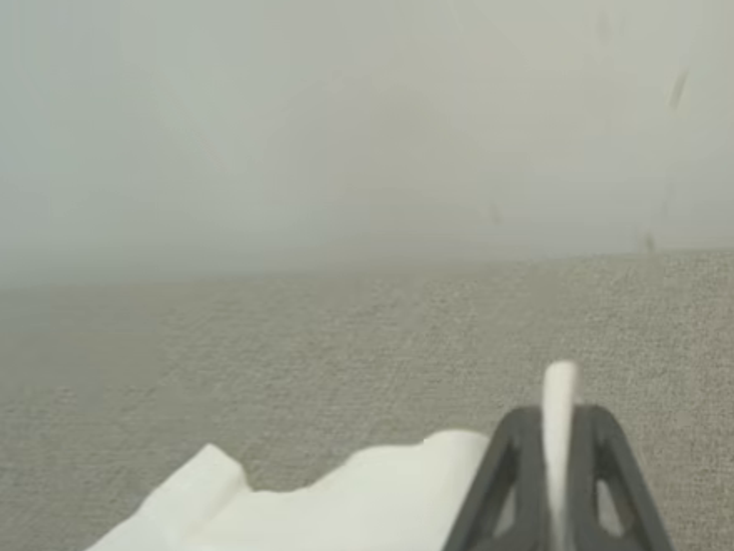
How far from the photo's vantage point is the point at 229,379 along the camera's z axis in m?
0.301

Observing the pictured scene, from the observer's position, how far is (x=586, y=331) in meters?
0.254

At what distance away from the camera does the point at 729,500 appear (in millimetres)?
179

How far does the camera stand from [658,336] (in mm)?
240

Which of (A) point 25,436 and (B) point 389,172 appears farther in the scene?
(B) point 389,172

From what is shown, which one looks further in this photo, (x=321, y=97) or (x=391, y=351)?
(x=321, y=97)

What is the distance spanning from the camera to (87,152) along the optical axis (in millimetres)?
584

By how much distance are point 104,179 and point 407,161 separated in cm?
22.2

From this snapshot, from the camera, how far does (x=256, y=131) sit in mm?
510

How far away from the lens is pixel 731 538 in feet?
0.559

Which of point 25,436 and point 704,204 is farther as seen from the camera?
point 704,204

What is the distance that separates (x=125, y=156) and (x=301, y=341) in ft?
1.001

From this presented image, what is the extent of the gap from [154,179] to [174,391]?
0.291m

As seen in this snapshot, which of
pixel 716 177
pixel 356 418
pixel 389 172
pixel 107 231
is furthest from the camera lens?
pixel 107 231

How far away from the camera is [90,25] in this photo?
1.686 ft

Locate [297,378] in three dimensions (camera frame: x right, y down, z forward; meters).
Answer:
(-0.022, 0.035, 0.288)

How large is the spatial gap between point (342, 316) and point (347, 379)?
0.045 metres

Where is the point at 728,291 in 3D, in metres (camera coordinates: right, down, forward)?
(0.115, 0.004, 0.248)

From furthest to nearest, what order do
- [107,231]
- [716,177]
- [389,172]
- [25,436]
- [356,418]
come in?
[107,231]
[389,172]
[716,177]
[25,436]
[356,418]

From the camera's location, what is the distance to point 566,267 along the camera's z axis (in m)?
0.293

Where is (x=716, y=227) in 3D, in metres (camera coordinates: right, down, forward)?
(0.184, -0.027, 0.413)

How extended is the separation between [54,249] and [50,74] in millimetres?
157

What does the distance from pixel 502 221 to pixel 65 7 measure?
266mm
